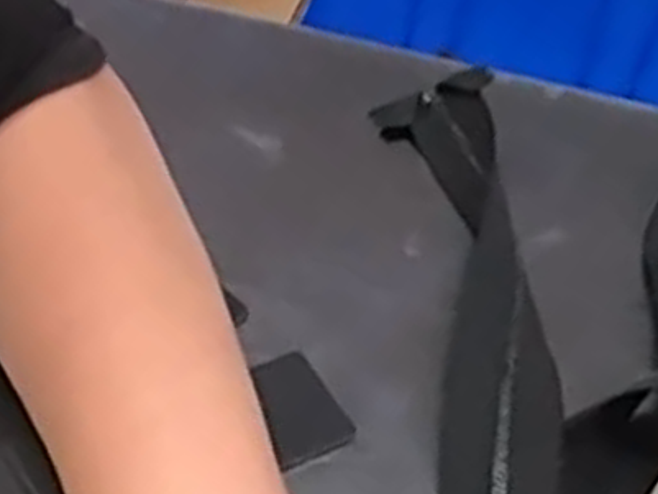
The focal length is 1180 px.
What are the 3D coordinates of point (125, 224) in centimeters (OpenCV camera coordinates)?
(-5.6, -0.6, 32.1)

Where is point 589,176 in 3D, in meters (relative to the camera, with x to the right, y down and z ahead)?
(0.094, -0.026, 0.448)

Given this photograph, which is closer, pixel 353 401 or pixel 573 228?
pixel 353 401

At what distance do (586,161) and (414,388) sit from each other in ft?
0.42

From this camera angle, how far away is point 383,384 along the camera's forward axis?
374 millimetres

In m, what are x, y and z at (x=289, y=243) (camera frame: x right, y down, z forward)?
(-0.014, -0.001, 0.410)

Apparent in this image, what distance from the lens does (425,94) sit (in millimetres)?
464

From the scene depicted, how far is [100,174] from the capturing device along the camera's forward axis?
1.071ft

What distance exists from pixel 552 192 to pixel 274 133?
4.05 inches

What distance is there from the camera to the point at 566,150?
1.496ft

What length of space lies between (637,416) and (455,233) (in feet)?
0.28

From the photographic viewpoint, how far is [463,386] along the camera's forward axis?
14.63 inches

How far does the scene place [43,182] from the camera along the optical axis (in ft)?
1.04

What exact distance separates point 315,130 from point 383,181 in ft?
0.12

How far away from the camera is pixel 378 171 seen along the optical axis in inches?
17.35

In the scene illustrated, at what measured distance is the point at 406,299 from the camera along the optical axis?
397mm

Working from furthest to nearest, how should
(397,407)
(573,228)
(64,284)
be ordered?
(573,228) → (397,407) → (64,284)

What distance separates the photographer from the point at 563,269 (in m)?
0.42

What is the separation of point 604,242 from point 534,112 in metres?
0.06

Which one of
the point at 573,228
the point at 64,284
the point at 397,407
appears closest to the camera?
the point at 64,284

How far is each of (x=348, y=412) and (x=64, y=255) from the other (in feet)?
0.35

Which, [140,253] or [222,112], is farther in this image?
[222,112]

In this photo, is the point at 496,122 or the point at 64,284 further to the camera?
the point at 496,122
